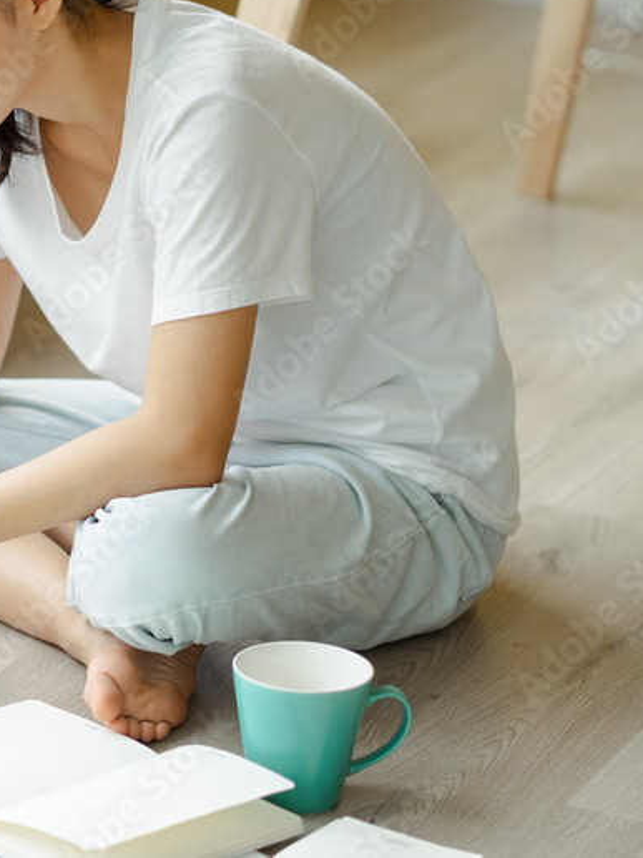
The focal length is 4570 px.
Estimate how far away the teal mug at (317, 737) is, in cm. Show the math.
Opposite edges: (239, 721), (412, 721)
Real size ~ 12.6 cm
Size in the image = 412 - 239 = 173 px
Depth = focal length * real size / size in the image = 4570 * 12.6 / 173 = 332.8 cm
